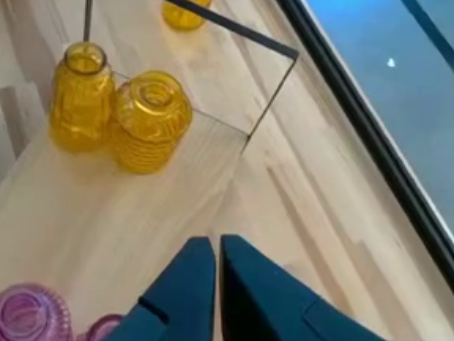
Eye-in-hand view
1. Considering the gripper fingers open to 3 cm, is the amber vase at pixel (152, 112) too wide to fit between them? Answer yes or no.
yes
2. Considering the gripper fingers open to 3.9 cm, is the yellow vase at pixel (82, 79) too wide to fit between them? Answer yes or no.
yes
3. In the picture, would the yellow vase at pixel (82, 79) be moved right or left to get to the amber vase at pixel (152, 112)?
right
